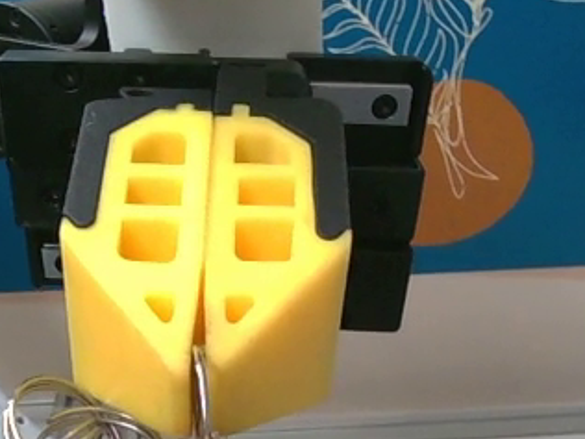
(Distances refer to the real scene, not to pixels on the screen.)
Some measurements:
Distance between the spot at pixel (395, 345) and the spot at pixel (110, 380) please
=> roughly 686 millimetres
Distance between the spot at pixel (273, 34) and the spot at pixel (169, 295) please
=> roughly 89 millimetres
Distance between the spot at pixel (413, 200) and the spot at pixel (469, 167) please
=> roughly 551 millimetres
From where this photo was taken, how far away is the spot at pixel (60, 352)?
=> roughly 723 millimetres
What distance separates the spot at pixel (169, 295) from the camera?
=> roughly 112 millimetres
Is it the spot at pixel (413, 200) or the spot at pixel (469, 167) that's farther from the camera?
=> the spot at pixel (469, 167)
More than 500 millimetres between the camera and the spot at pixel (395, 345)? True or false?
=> true
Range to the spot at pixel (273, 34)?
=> roughly 180 millimetres
